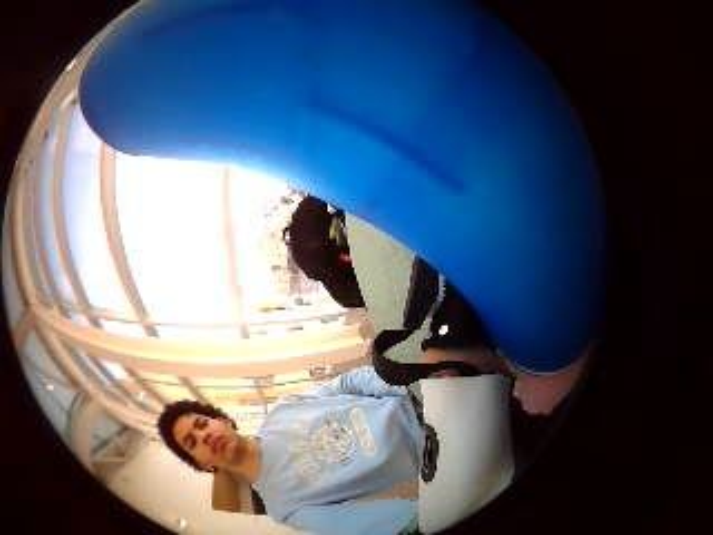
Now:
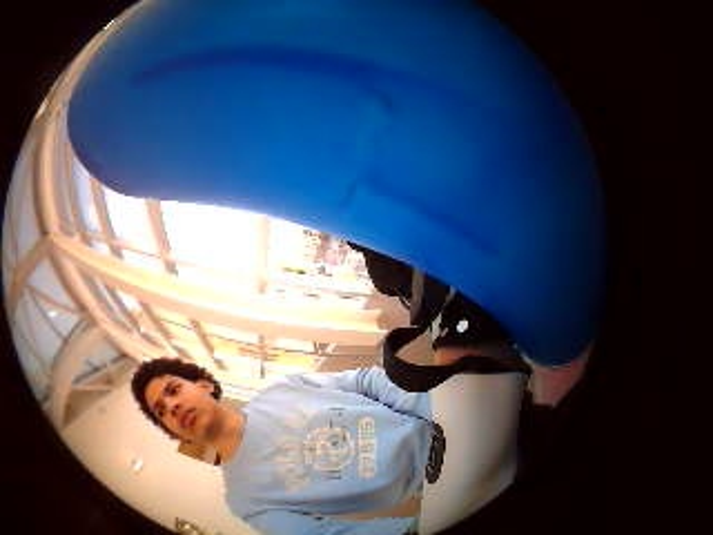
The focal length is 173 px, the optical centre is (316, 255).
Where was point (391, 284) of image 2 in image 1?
[353, 299]
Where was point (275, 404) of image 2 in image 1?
[280, 422]
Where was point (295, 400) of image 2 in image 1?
[297, 413]
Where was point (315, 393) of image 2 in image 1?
[310, 404]
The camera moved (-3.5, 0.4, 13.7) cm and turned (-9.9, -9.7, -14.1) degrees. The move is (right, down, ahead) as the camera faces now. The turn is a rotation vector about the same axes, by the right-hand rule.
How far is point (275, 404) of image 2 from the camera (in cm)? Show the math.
Same point in image 1: (280, 422)
Lens distortion: too large to triangulate
Estimated depth ≈ 39.0 cm
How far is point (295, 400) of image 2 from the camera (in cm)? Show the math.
Same point in image 1: (297, 413)
Lens distortion: too large to triangulate
Estimated depth ≈ 40.2 cm
